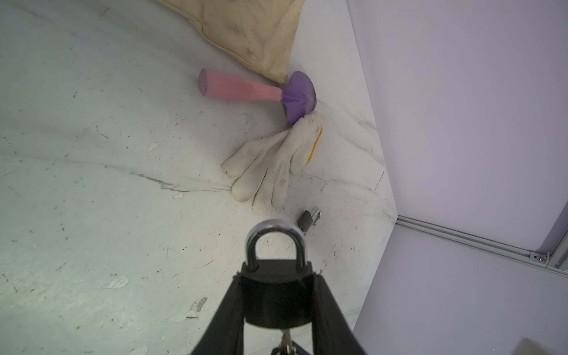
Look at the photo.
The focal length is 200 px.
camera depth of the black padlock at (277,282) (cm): 8.1
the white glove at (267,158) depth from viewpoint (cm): 28.5
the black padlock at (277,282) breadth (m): 0.031
